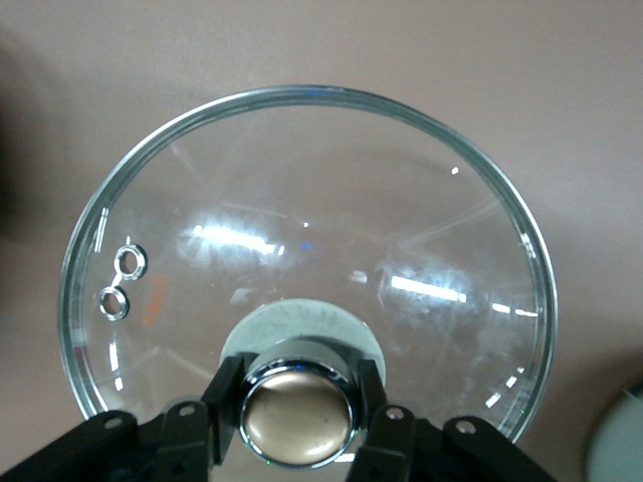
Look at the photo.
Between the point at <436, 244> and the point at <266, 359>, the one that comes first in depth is the point at <266, 359>.
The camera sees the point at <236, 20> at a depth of 338 mm.
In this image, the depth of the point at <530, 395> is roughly 196 mm.
